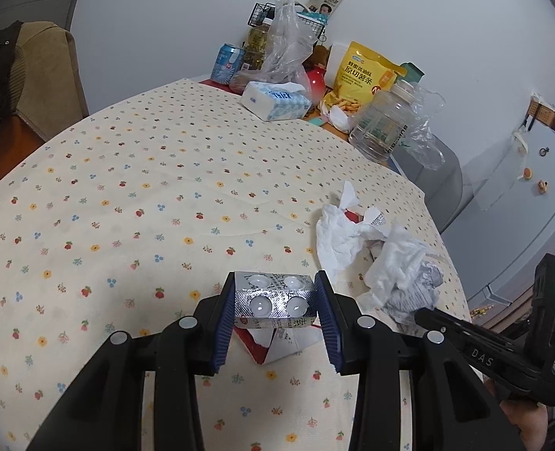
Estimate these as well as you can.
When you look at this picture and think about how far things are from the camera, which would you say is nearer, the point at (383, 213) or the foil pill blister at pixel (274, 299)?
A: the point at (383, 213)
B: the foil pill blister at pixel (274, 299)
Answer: B
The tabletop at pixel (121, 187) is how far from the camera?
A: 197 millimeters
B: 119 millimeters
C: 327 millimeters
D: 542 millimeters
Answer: A
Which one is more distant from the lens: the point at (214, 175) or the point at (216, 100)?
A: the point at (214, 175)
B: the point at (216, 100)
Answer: B
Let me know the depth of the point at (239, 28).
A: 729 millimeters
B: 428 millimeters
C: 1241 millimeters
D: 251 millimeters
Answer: A
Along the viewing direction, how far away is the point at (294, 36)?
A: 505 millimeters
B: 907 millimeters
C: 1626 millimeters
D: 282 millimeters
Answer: A
